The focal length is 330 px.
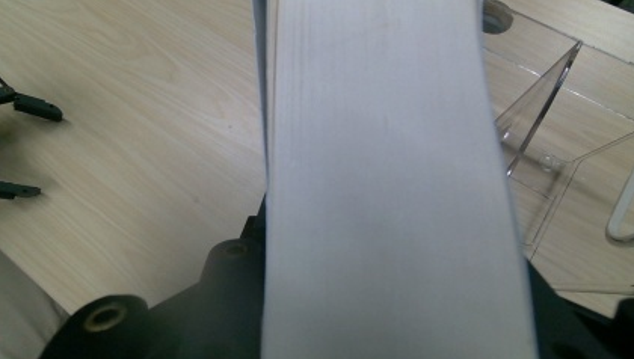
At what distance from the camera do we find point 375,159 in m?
0.070

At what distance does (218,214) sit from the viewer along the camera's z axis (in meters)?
0.326

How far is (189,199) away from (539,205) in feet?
1.132

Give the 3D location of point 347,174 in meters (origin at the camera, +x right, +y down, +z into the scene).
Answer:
(0.006, -0.001, 0.069)

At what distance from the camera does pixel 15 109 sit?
13.41 inches

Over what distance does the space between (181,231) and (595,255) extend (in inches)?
15.39

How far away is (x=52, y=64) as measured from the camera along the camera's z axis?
0.392m

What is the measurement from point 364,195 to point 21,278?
49.2 centimetres

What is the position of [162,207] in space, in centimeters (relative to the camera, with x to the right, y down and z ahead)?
(-15.7, 2.8, 33.1)

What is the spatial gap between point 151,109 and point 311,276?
367mm

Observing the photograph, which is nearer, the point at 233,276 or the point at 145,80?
the point at 233,276

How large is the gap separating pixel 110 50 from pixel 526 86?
1.576ft

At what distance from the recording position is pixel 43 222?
333 mm

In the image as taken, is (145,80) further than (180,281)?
Yes

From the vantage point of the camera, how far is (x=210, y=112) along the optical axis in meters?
0.360

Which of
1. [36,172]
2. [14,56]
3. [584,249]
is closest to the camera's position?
[584,249]

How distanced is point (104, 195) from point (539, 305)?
381 mm

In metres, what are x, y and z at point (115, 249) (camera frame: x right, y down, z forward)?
(-0.199, 0.069, 0.322)

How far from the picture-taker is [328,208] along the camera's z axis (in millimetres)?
67

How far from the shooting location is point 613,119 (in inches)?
13.25

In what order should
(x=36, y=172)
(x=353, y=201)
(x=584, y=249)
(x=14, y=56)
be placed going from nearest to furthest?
(x=353, y=201) → (x=584, y=249) → (x=36, y=172) → (x=14, y=56)

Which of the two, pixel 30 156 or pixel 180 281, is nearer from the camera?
pixel 180 281

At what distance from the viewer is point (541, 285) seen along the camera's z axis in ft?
0.227
